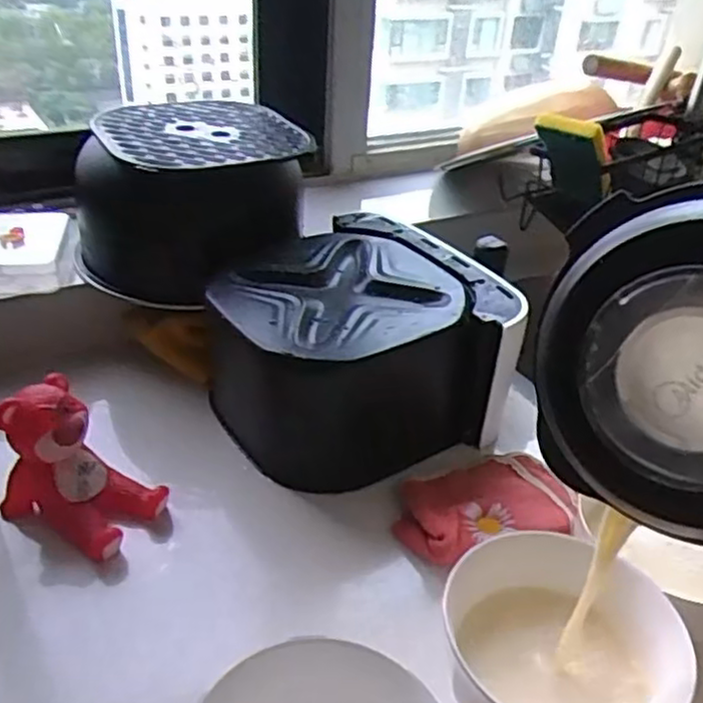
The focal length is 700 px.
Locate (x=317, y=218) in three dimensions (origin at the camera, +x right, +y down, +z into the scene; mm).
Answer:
(-46, -181, 953)

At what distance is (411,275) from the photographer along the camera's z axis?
589 millimetres

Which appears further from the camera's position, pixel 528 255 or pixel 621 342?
pixel 528 255

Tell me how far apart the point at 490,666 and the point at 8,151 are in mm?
731

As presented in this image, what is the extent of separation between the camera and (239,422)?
0.58 metres

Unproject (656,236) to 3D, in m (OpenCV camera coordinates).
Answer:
(0.114, -0.043, 0.260)

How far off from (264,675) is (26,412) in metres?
0.24

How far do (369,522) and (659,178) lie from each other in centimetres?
53.3

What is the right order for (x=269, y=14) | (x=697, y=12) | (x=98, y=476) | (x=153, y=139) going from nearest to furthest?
1. (x=98, y=476)
2. (x=153, y=139)
3. (x=269, y=14)
4. (x=697, y=12)

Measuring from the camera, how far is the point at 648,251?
0.26 m

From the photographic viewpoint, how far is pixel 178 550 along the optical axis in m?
0.49

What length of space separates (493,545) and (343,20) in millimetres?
1006

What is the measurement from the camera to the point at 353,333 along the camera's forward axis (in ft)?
1.68

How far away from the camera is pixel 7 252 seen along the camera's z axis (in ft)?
2.13

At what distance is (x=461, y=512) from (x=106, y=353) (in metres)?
0.38

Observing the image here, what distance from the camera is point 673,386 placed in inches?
9.82

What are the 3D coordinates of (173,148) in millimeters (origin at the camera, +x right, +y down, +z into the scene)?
(-156, -178, 614)

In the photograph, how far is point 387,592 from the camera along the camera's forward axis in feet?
1.55

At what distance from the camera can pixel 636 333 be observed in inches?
10.09

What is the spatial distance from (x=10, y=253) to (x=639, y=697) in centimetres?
61.0

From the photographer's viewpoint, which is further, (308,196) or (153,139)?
(308,196)

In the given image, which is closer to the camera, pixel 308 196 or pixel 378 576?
pixel 378 576

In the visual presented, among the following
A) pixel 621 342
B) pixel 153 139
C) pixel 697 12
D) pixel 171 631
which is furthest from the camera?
pixel 697 12
